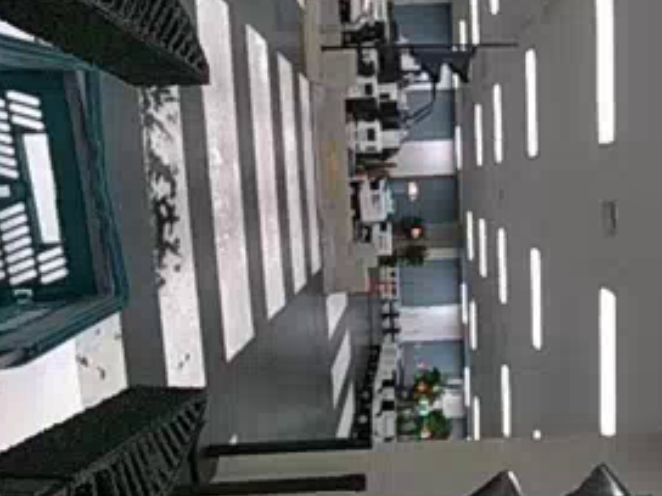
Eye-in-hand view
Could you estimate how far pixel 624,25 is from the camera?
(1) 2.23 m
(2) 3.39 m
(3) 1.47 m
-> (2)
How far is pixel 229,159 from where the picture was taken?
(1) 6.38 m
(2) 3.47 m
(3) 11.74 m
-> (2)
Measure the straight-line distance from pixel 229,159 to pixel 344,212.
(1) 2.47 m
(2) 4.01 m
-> (2)
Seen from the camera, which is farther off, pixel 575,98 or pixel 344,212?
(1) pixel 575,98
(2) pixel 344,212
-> (2)
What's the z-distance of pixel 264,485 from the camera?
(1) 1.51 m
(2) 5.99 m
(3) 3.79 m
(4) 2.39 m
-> (4)
